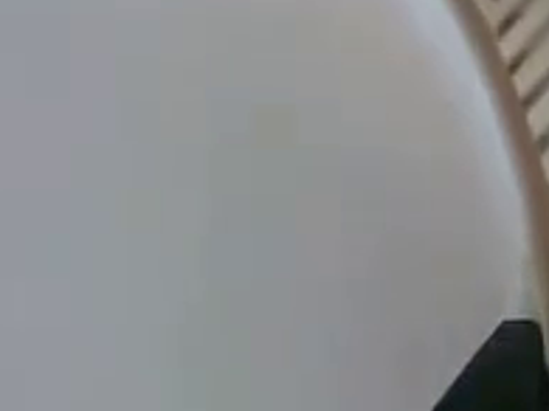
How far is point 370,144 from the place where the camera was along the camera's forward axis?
0.389 feet

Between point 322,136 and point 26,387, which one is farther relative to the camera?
point 26,387

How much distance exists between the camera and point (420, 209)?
116mm

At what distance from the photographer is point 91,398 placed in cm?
14.8

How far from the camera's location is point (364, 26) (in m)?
0.117

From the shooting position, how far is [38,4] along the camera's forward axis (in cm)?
14.5

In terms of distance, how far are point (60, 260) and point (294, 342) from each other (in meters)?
0.041

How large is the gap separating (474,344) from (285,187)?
3.4cm

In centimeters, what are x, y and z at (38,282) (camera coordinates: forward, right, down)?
(15.1, -3.5, 1.2)

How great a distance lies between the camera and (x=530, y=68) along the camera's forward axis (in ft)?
1.330

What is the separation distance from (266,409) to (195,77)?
0.048m

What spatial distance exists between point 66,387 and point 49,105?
0.043m

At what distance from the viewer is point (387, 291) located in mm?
120

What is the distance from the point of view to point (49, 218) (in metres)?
0.149

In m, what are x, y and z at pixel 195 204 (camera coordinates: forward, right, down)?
(0.135, -0.010, 0.000)

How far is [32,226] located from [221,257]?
3.4 cm

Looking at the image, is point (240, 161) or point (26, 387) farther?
point (26, 387)

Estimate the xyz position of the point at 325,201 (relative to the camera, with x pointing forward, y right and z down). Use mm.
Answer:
(124, 7, -1)

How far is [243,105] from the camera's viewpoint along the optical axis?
129 mm
